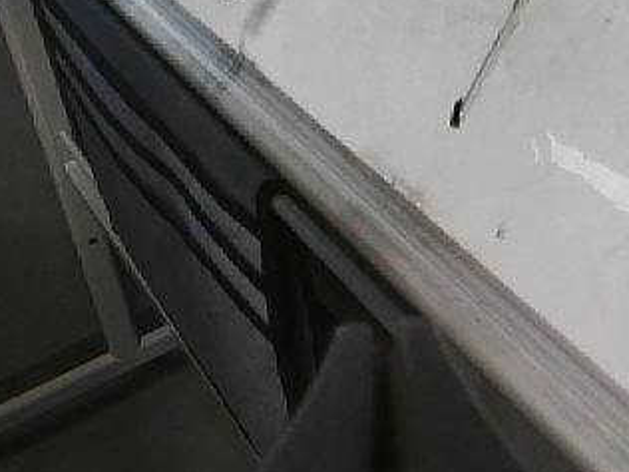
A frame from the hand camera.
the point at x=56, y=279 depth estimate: 129cm.
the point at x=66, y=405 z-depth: 144cm.
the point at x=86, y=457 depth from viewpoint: 140cm.
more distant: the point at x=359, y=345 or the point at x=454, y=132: The point at x=454, y=132.
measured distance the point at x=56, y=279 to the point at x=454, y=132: 109cm.
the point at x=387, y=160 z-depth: 28cm.
